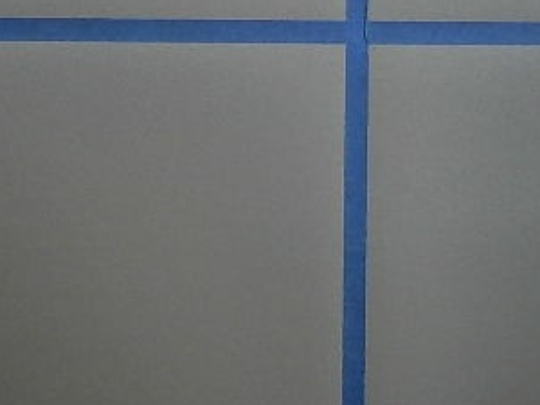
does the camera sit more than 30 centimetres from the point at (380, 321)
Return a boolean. True
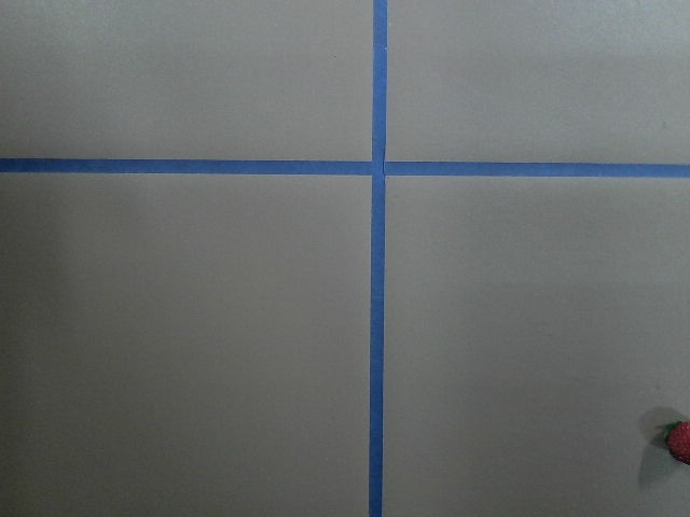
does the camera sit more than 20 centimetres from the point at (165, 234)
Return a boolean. True
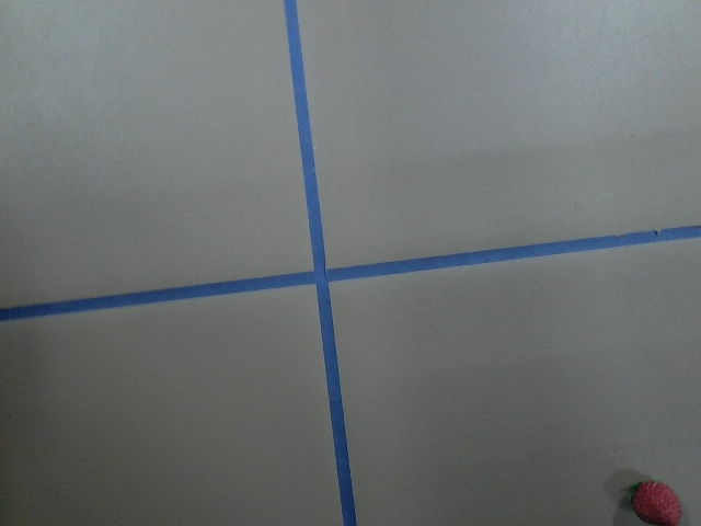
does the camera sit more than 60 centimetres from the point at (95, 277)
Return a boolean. False
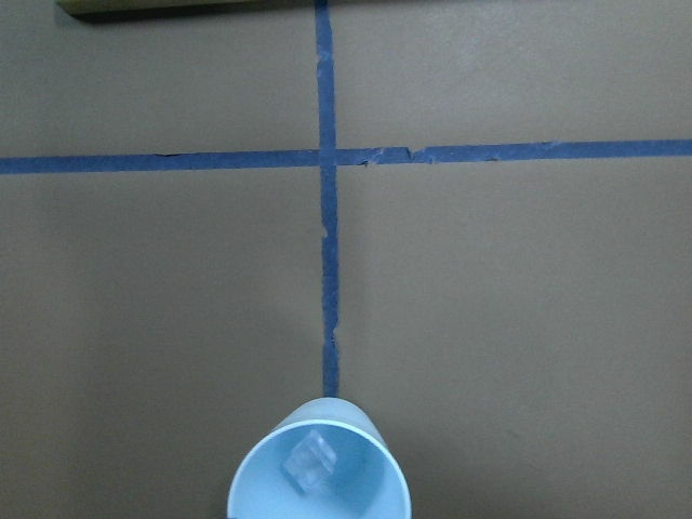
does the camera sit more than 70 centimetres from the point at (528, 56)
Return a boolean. False
